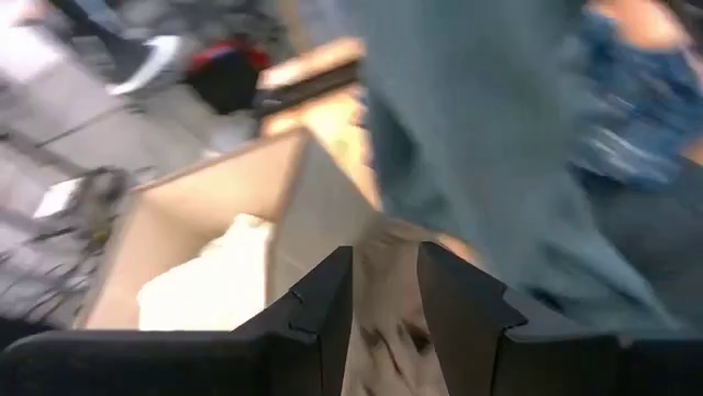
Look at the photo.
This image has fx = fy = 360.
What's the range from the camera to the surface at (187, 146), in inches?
96.3
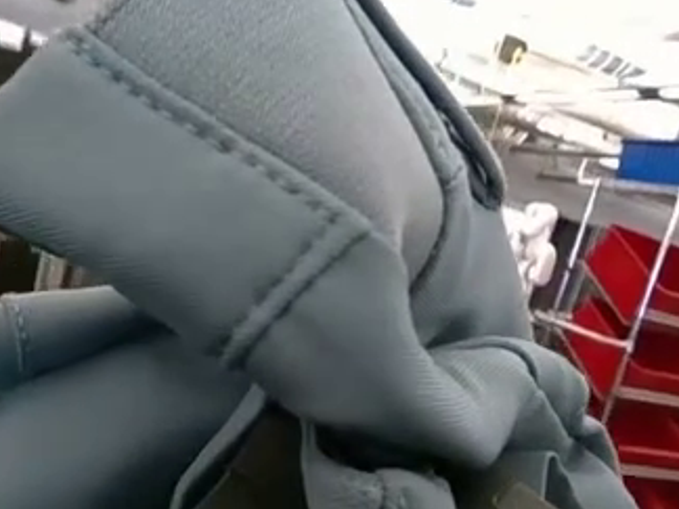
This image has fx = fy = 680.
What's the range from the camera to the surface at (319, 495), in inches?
2.7
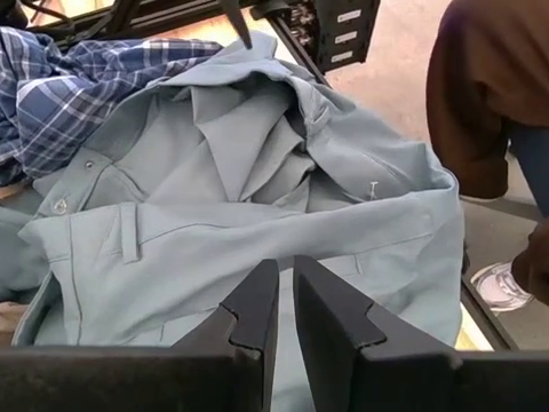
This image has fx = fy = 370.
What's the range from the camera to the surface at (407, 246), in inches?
11.1
